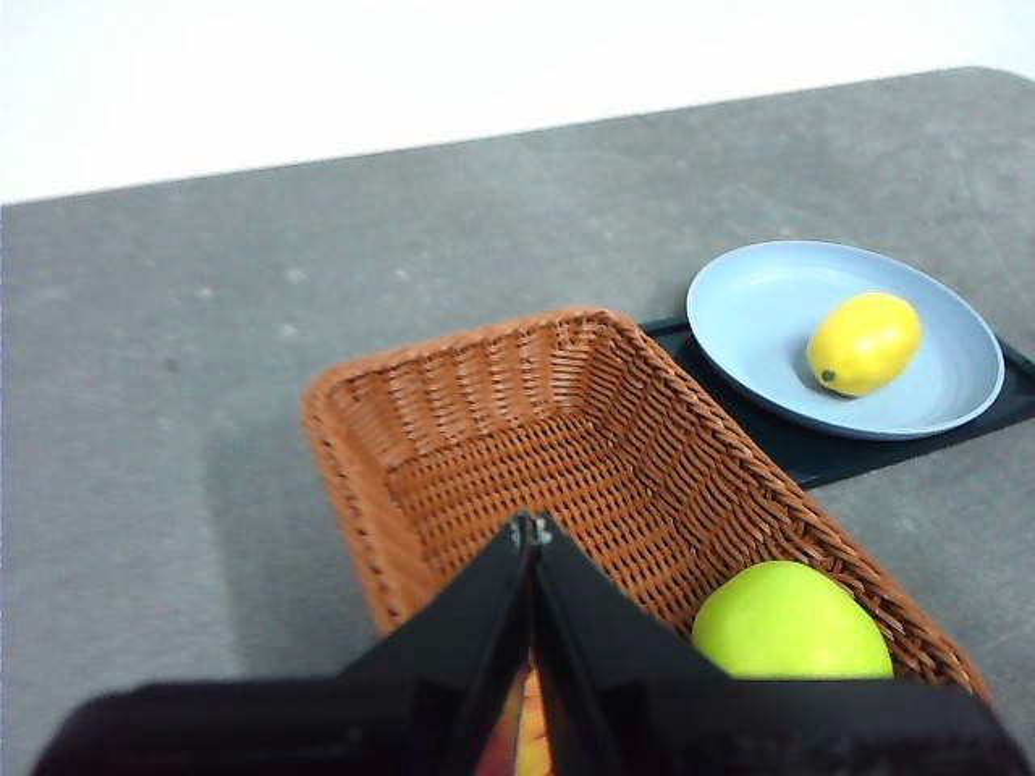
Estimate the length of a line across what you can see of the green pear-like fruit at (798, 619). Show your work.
Actual span ~ 6.2 cm
Edge pixels: (696, 619), (872, 619)
Span in the image = 872 - 696 = 176 px
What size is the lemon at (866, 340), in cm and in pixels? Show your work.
Actual span ~ 7.3 cm
Edge pixels: (815, 377), (913, 308)
Span in the image = sqrt((913 - 815)**2 + (377 - 308)**2) = 120 px
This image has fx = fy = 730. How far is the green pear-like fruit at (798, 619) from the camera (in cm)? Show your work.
Distance from the camera = focal length * actual span / span in the image = 730 * 6.2 / 176 = 25.7 cm
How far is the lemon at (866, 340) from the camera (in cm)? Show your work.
Distance from the camera = focal length * actual span / span in the image = 730 * 7.3 / 120 = 44.4 cm
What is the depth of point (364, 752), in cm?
5.1
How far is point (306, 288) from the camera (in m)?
0.551
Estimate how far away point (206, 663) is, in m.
0.327
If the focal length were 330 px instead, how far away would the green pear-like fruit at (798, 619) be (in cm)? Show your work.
Distance from the camera = focal length * actual span / span in the image = 330 * 6.2 / 176 = 11.6 cm
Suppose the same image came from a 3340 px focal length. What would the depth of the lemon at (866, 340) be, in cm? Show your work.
Distance from the camera = focal length * actual span / span in the image = 3340 * 7.3 / 120 = 203.2 cm
